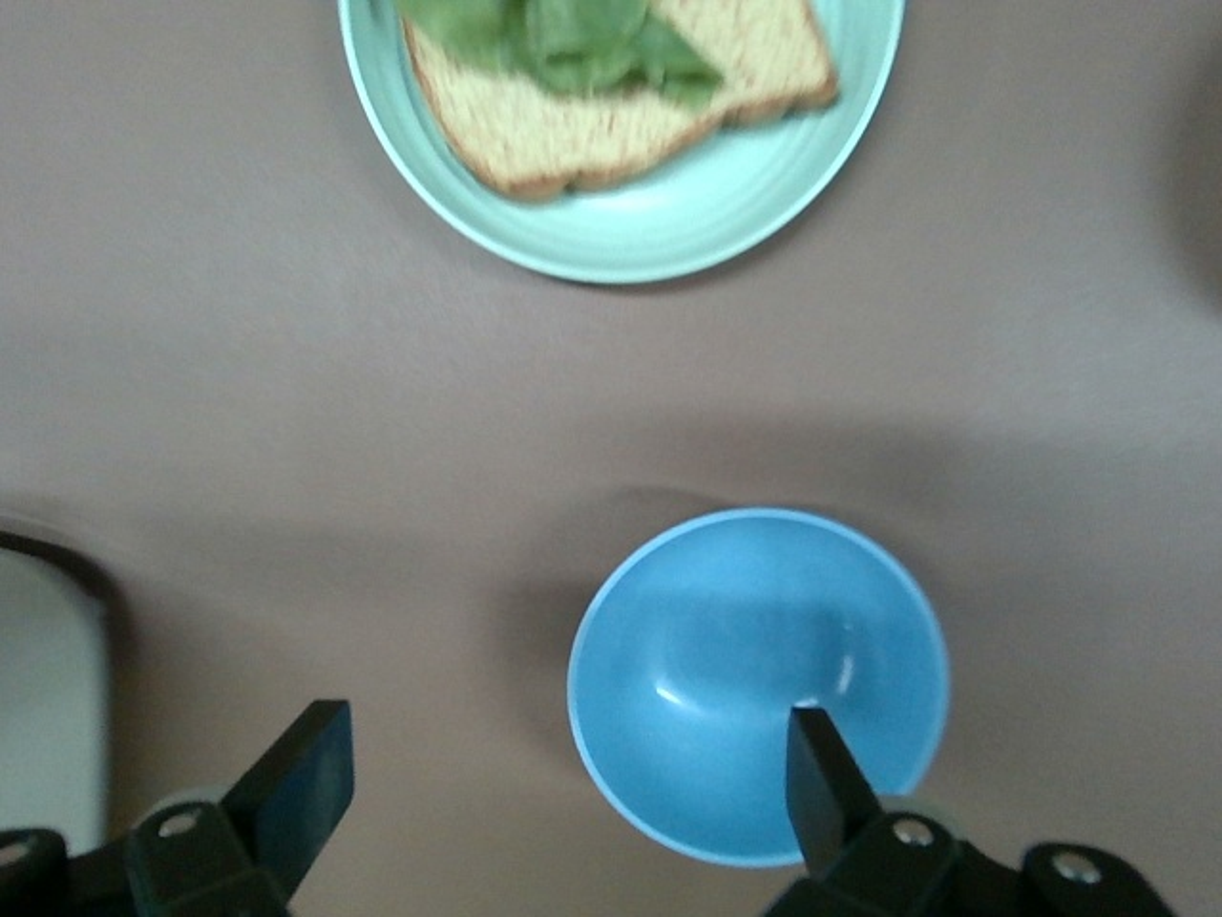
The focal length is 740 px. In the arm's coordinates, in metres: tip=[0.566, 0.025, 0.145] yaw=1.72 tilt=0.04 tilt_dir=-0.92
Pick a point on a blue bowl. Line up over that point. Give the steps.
Blue bowl: pixel (753, 612)
Spot straight below the gripper: (598, 604)
Error right in the image ≈ 0.062 m
Error up in the image ≈ -0.014 m
Image right, in the arm's axes = (cos(yaw), sin(yaw)) = (cos(1.72), sin(1.72)) = (-0.149, 0.989)
Image up, in the arm's axes = (-sin(yaw), cos(yaw)) = (-0.989, -0.149)
Move = error right * image right + error up * image up = 0.062 * (-0.149, 0.989) + (-0.014) * (-0.989, -0.149) = (0.005, 0.063) m
Goal = tip + move = (0.566, 0.025) + (0.005, 0.063) = (0.571, 0.088) m
Length of the move = sqrt(0.005^2 + 0.063^2) = 0.063 m
Lined up before the move (within 0.02 m)? 0.063 >= 0.02, so no
